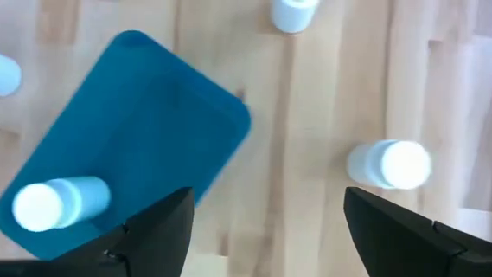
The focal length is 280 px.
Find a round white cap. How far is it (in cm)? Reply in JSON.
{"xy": [405, 158], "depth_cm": 19.9}
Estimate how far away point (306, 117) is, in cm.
27.7
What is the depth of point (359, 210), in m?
0.097
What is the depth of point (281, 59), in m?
0.279
